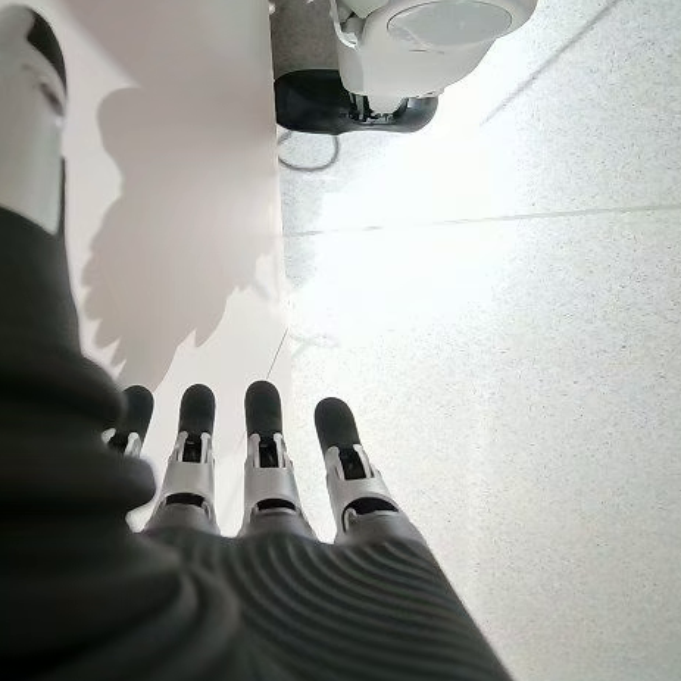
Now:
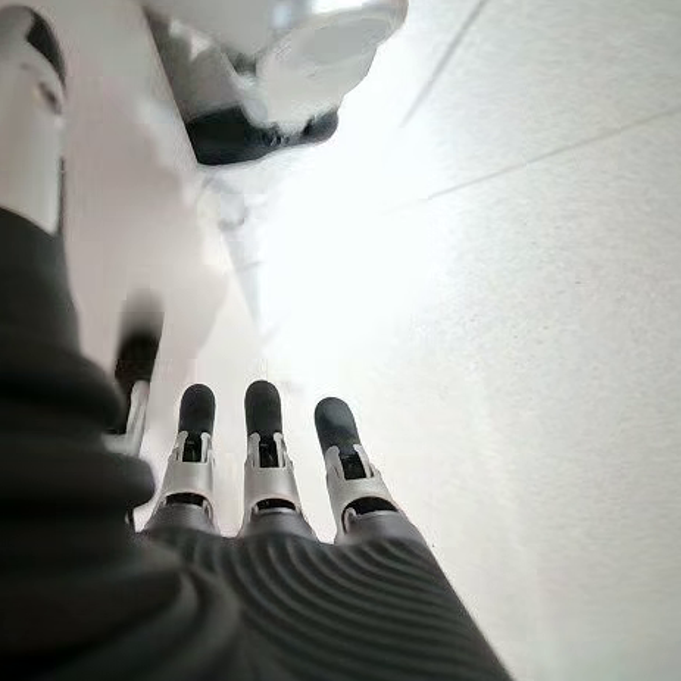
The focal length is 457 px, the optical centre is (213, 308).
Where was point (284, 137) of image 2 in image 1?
[373, 115]
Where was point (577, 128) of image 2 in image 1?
[679, 189]
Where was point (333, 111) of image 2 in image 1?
[431, 99]
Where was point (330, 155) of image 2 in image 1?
[416, 146]
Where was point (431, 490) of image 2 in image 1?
[406, 497]
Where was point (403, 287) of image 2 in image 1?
[443, 301]
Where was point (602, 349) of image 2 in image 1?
[623, 418]
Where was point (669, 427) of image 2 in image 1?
[664, 512]
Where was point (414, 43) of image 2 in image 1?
[538, 54]
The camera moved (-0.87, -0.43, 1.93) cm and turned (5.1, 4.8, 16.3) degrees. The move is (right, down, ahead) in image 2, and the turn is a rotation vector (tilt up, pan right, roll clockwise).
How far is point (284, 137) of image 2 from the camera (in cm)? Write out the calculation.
Same point in image 1: (373, 115)
Lens distortion: small
Corrected for the turn = (373, 115) rotated by (-5.1, -4.8, -16.3) degrees = (276, 135)
Disparity in x = 276 - 284 = -8 px, too small to triangulate
Depth: about 53.8 cm
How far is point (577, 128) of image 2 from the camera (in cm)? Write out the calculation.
Same point in image 1: (679, 189)
Lens distortion: too large to triangulate
Depth: about 53.4 cm
